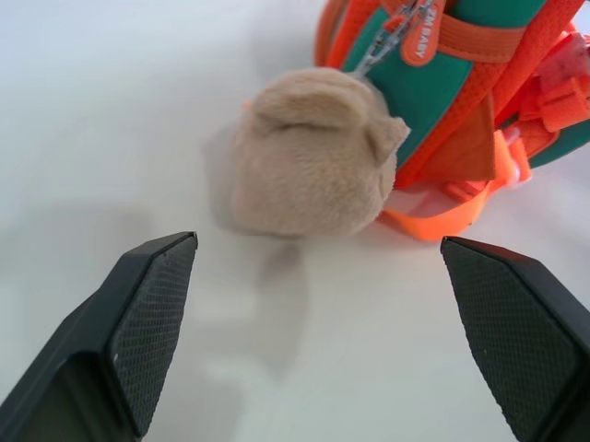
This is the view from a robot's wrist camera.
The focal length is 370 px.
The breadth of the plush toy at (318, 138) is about 6.4 cm.
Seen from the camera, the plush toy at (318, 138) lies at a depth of 12.6 cm.
